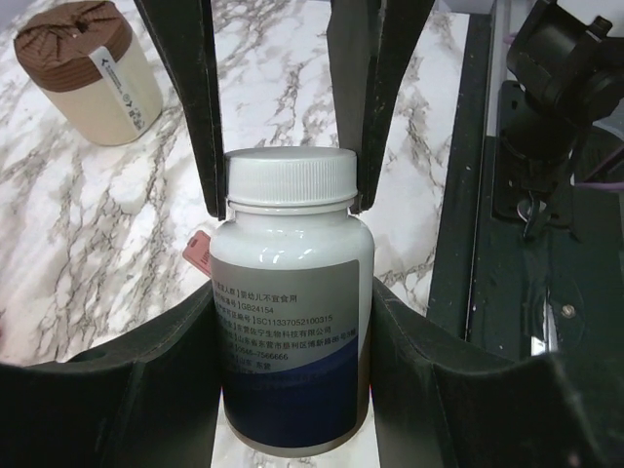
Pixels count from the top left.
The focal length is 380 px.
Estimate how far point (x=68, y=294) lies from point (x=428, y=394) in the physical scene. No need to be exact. Around 39 cm.
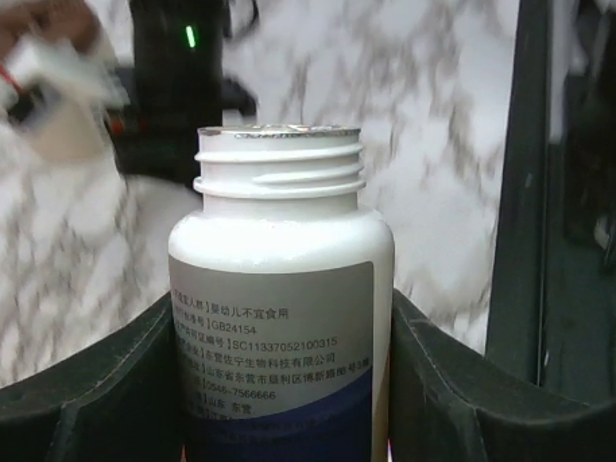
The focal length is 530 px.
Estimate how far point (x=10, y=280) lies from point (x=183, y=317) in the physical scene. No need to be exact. Around 38 cm.
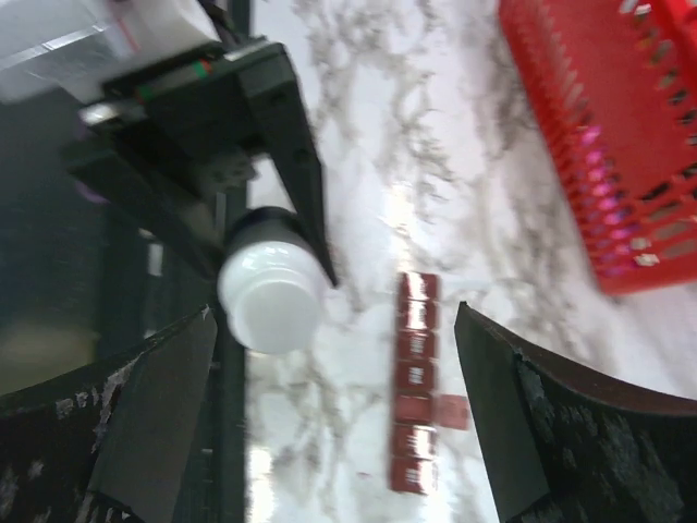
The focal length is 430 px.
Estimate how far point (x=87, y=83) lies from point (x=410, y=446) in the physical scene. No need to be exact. Around 35 cm.
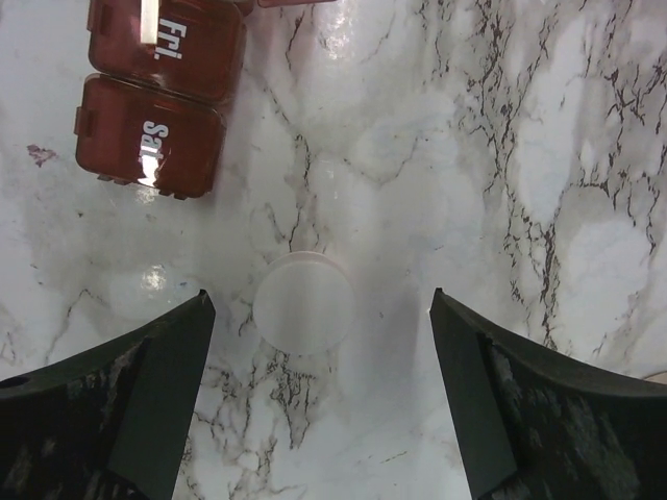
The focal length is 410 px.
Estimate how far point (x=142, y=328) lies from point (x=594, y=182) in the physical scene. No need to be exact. Around 17 cm.
